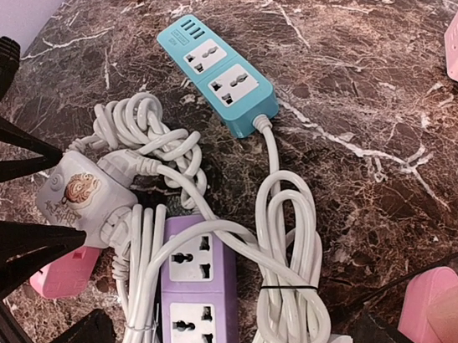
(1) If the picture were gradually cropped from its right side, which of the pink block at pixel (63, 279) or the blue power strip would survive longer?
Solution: the pink block
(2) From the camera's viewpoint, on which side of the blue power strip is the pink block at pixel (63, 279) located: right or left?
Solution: left
